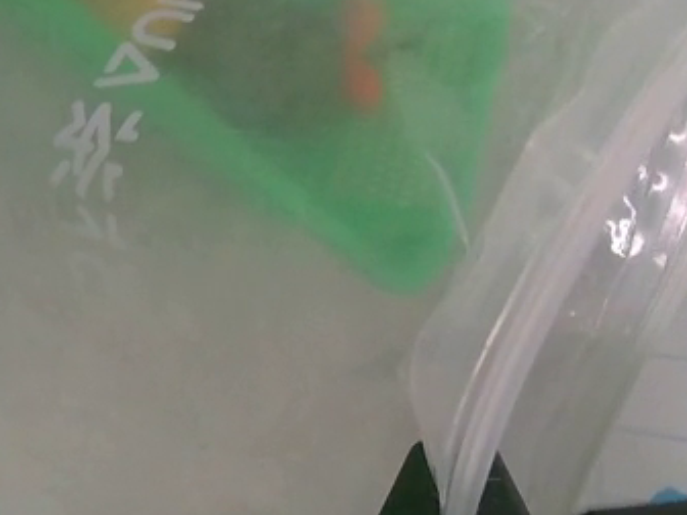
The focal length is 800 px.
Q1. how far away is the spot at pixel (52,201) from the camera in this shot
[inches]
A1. 14.4 in

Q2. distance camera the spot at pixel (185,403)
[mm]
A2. 444 mm

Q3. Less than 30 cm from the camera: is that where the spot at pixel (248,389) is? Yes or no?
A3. No

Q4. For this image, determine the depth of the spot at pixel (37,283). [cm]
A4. 36.4 cm

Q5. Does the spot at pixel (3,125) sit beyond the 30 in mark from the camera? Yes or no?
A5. No

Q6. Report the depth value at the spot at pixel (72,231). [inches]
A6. 14.8 in

